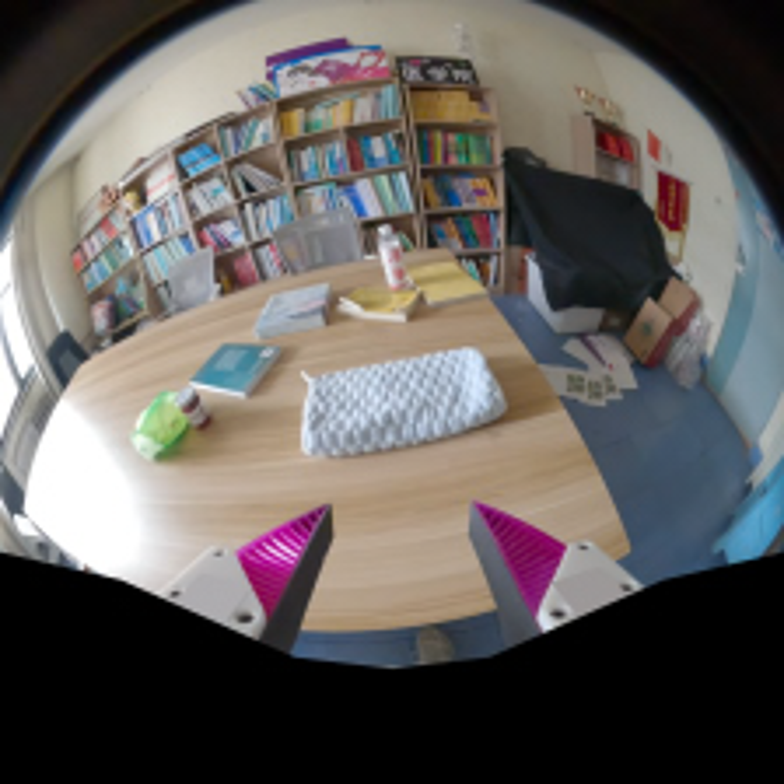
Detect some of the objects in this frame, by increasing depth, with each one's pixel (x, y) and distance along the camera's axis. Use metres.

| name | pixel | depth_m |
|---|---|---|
| green plastic bag | [162, 425] | 0.556 |
| teal book | [236, 369] | 0.716 |
| white bottle | [390, 253] | 0.802 |
| gray book | [302, 309] | 0.833 |
| yellow book | [365, 302] | 0.840 |
| yellow book | [439, 281] | 0.897 |
| white paper sheet | [582, 386] | 1.471 |
| black cloth cover | [596, 243] | 1.501 |
| gray plastic chair | [334, 236] | 1.518 |
| cardboard box | [586, 320] | 1.720 |
| yellow book | [432, 197] | 1.780 |
| gray plastic chair | [190, 281] | 1.814 |
| wooden bookshelf | [414, 222] | 1.893 |

